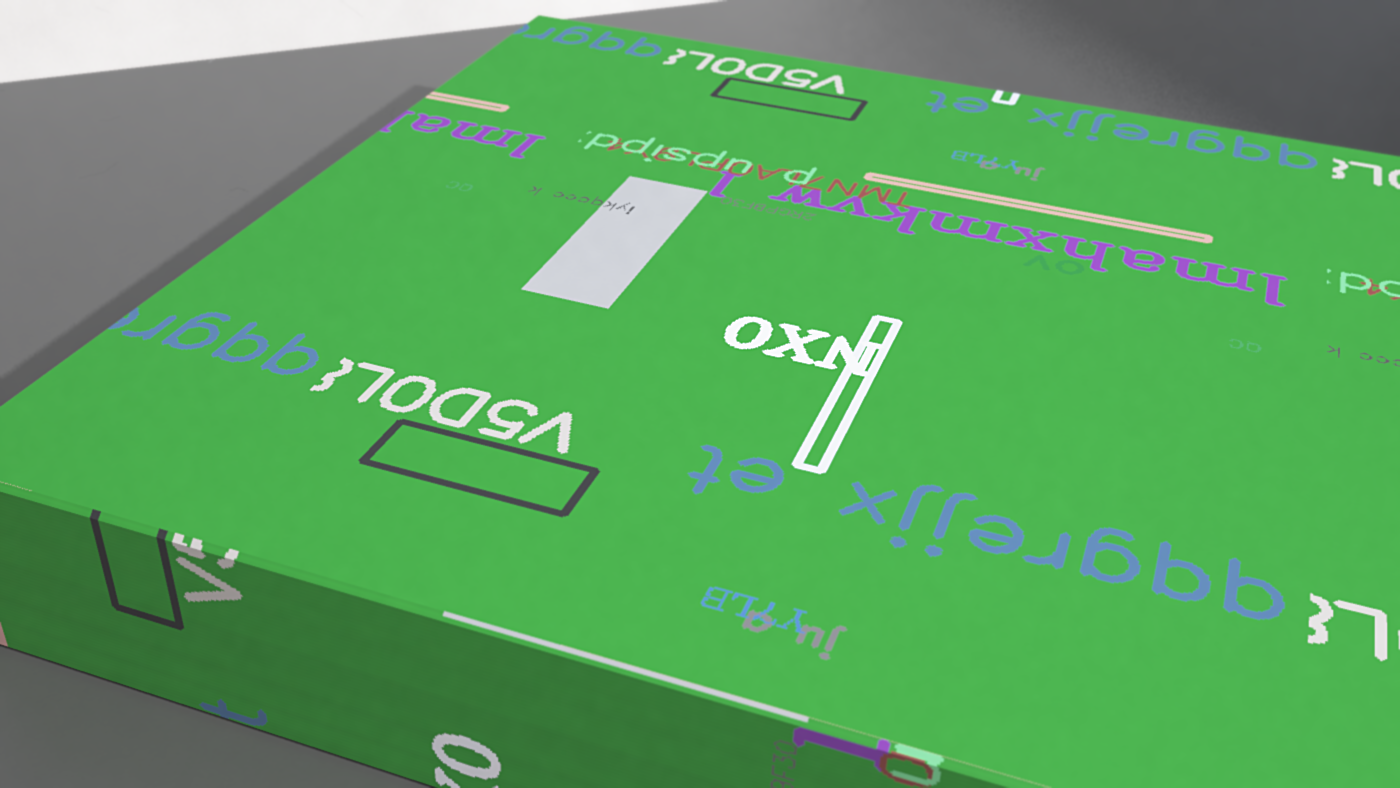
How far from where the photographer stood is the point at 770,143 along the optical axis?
0.277m

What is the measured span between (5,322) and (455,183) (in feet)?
0.293

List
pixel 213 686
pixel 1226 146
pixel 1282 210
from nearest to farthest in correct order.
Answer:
pixel 213 686 < pixel 1282 210 < pixel 1226 146

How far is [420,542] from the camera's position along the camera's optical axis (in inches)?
7.07

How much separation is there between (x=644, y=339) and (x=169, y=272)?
121 mm

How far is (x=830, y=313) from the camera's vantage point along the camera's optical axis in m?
0.227

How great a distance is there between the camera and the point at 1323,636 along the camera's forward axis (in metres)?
0.171

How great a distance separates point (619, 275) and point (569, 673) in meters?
0.084

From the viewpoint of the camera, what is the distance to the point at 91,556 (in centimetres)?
18.7

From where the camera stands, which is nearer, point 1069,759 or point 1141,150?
point 1069,759

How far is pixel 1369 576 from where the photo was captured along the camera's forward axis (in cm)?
18.0

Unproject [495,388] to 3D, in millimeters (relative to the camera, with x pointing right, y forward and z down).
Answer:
(-28, 207, -1)

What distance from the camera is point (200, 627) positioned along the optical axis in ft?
0.612

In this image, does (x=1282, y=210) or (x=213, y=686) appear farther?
(x=1282, y=210)

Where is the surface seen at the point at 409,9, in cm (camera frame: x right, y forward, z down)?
(-9.8, 50.8, -13.0)

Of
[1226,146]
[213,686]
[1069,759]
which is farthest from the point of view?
[1226,146]

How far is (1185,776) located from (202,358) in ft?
0.460

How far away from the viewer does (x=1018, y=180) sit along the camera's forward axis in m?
0.267

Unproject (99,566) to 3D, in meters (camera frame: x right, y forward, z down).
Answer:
(-0.075, 0.187, 0.022)

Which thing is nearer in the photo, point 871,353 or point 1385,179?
point 871,353

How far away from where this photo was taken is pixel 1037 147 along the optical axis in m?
0.279

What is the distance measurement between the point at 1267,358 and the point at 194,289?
16.0cm
